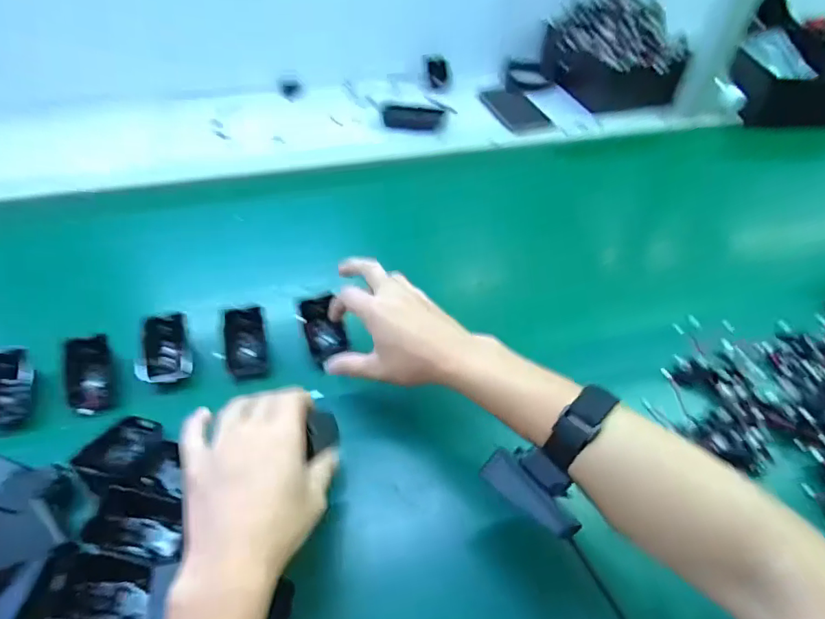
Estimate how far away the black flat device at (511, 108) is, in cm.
92.4
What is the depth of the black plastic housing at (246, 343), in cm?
51.9
